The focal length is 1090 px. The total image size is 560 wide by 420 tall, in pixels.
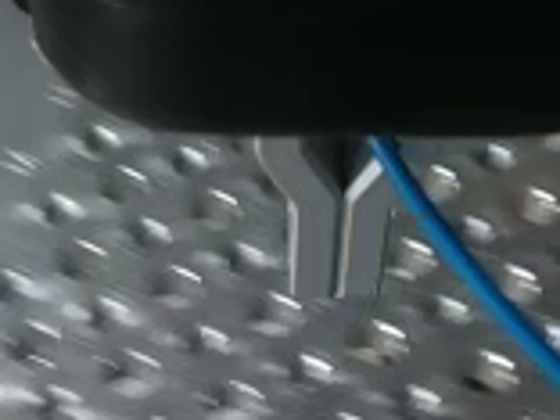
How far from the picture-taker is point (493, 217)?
21.7cm

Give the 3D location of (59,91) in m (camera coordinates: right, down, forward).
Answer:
(-0.049, -0.026, 0.239)

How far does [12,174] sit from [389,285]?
0.081 meters

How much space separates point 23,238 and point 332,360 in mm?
67

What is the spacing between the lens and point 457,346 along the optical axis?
199mm

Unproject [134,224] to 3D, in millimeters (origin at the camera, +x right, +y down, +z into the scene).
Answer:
(-29, 3, 217)

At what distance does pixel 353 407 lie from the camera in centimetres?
19.2

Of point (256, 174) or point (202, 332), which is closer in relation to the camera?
point (202, 332)

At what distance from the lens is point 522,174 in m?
0.224

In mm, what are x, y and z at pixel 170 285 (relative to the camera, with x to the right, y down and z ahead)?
(-21, 14, 208)

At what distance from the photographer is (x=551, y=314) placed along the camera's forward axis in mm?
204

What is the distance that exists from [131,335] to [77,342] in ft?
0.033

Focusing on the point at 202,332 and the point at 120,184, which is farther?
the point at 120,184

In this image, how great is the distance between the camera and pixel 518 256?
0.212m

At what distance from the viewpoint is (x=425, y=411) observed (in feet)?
0.628

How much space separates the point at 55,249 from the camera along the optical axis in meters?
0.214

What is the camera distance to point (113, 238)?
8.47 inches

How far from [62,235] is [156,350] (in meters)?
0.033

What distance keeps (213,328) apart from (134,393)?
19 millimetres
